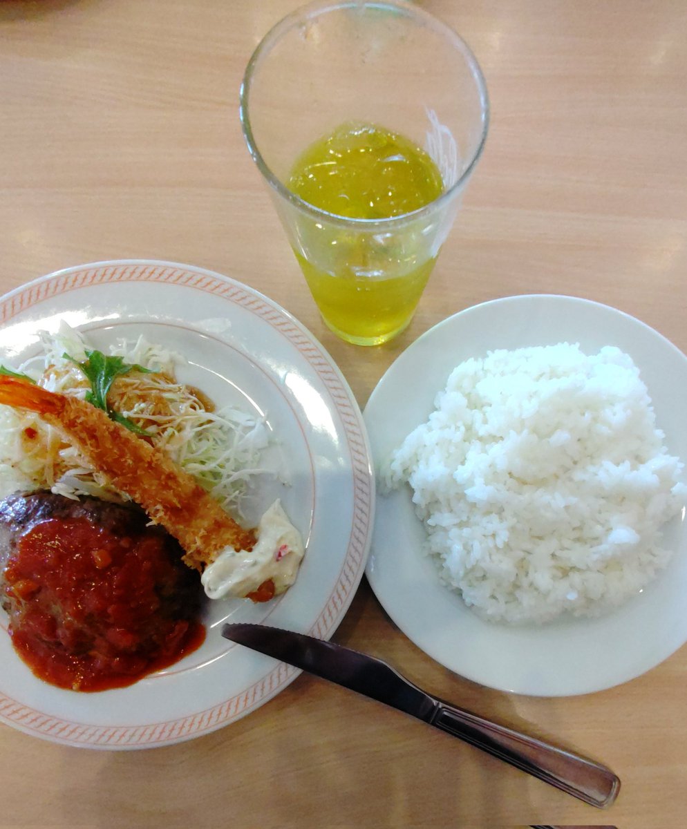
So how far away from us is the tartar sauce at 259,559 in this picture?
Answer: 371 millimetres
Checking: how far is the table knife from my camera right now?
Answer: 373 millimetres
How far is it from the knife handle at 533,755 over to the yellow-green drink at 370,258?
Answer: 248 millimetres
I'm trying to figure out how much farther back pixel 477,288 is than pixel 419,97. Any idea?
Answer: 86 millimetres
